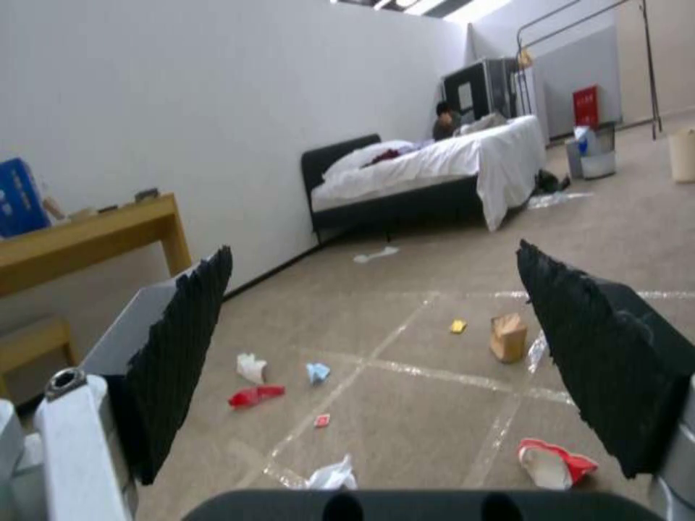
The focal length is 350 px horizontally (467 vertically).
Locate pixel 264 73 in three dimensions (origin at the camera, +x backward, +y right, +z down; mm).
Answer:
(-3548, -837, -1410)

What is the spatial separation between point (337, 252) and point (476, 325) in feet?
7.287

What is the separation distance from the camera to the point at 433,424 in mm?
1034

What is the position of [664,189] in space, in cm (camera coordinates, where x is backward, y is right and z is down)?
(-224.0, 203.0, -33.3)

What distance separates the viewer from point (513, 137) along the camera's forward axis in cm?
292.2

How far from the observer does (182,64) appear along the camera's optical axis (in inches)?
116.77

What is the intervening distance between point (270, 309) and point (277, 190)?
1292 millimetres

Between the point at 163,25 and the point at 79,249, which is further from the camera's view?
the point at 163,25

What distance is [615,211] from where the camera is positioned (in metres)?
2.158

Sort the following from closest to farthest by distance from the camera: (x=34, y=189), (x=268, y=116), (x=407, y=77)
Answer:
(x=34, y=189)
(x=268, y=116)
(x=407, y=77)

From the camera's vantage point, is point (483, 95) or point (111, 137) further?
point (483, 95)

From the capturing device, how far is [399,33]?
527.5 centimetres

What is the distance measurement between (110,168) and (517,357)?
2.784 meters

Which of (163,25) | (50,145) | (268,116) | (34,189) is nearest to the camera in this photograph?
(34,189)

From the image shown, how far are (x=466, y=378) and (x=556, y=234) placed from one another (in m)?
1.341

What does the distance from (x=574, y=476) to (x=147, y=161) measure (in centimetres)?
299.9

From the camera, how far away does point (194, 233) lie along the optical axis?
295.4cm

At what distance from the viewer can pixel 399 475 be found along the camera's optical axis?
0.912 meters

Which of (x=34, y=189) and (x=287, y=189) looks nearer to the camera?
(x=34, y=189)

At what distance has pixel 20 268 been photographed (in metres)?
2.046

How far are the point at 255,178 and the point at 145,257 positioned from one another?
3.674ft

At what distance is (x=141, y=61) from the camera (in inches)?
108.02

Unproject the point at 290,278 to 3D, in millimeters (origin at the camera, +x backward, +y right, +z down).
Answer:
(-3170, -512, 130)
